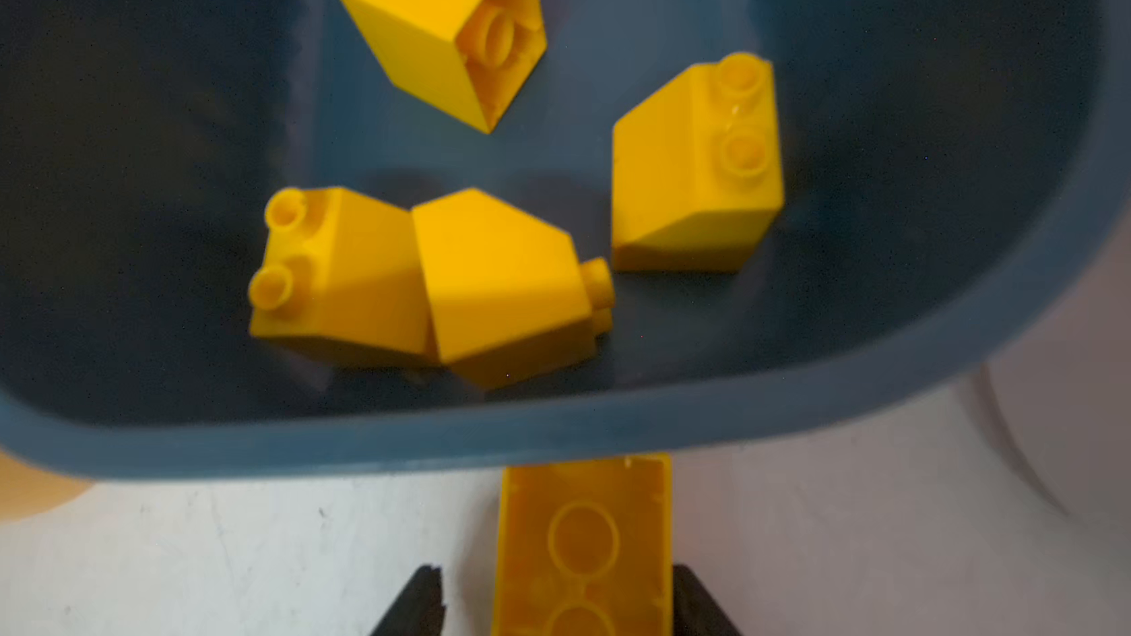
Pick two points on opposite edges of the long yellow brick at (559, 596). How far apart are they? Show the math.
Actual span ~ 3.2 cm
Edges: (494, 596), (672, 596)
Span in the image = 672 - 494 = 178 px
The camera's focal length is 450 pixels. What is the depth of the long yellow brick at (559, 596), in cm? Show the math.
Depth = focal length * actual span / span in the image = 450 * 3.2 / 178 = 8.1 cm
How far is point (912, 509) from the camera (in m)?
0.10
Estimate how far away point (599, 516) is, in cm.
8.2
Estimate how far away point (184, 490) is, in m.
0.12
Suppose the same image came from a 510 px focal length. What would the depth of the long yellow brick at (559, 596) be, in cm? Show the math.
Depth = focal length * actual span / span in the image = 510 * 3.2 / 178 = 9.2 cm
